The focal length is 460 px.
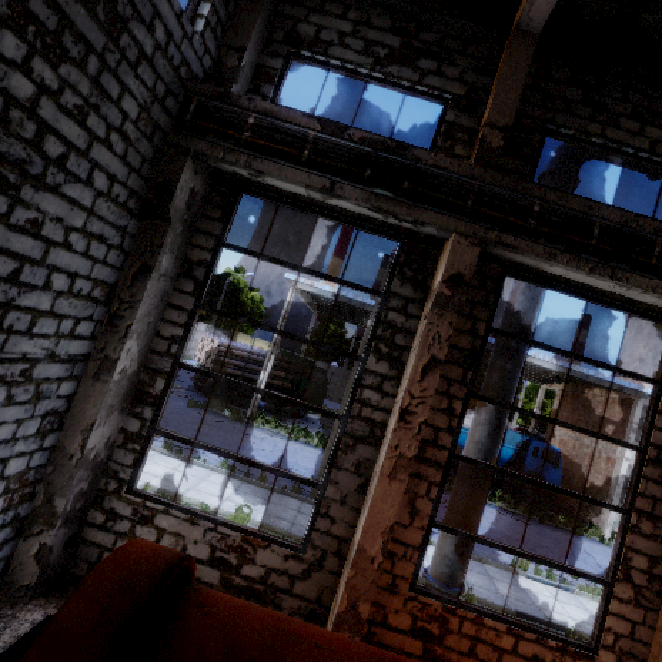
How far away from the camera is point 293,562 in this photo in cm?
700

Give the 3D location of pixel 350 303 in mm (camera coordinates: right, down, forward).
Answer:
(1160, -1564, 25198)

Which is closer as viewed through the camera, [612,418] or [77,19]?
[77,19]

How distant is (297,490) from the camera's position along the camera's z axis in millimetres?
15288

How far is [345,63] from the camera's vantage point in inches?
296

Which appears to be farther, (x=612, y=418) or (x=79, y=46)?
(x=612, y=418)

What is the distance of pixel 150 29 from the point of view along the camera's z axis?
545 centimetres

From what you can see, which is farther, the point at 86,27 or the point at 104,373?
the point at 104,373

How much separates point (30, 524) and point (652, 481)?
8.90 meters

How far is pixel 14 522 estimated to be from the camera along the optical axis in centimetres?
625

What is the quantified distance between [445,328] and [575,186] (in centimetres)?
454

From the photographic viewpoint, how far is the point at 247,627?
3.62 meters

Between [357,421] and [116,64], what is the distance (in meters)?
5.55

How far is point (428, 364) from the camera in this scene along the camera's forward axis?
6289 mm

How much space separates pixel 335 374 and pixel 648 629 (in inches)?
1771

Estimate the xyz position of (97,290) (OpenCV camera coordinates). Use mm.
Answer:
(-3065, -549, 6232)

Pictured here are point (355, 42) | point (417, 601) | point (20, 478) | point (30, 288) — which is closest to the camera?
point (30, 288)

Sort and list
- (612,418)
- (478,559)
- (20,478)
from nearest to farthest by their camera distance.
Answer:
(20,478) → (478,559) → (612,418)

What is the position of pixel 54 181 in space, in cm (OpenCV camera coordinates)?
(-286, -156, 488)

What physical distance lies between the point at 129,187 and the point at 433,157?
13.6 ft

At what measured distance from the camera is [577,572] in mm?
6747

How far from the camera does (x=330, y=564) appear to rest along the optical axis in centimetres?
697

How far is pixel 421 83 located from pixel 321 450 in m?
19.3
